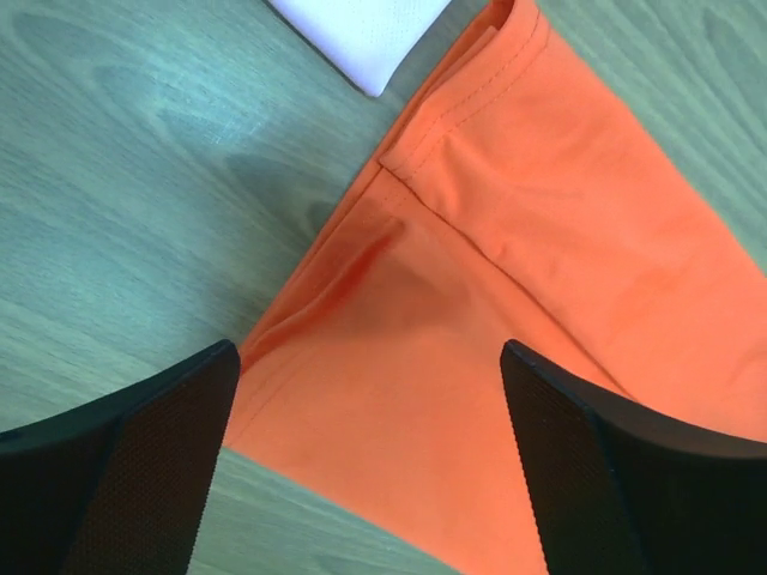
the orange cloth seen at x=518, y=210 offset left or right of the jaws = Right: 6.4cm.
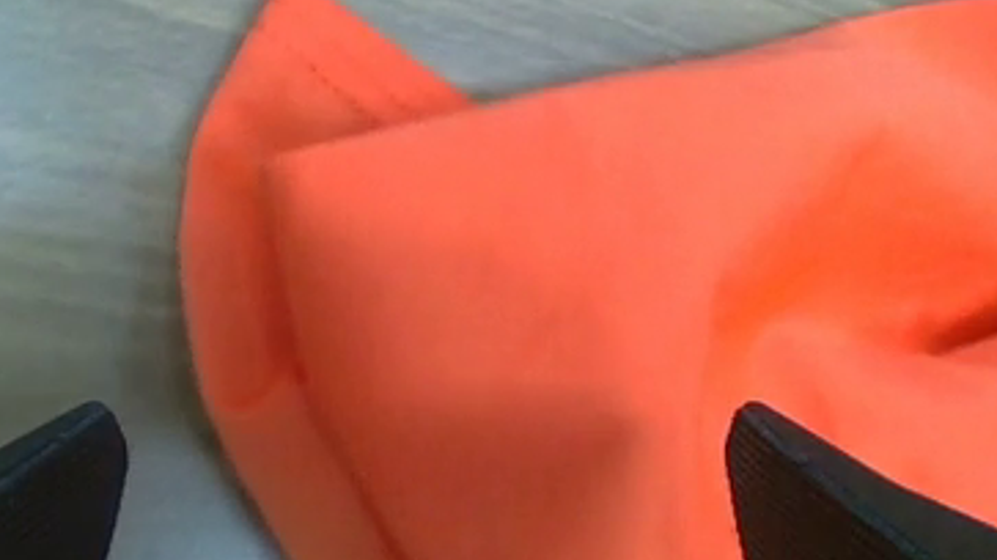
the orange cloth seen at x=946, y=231 offset left or right of the jaws = Right: 12.0cm.
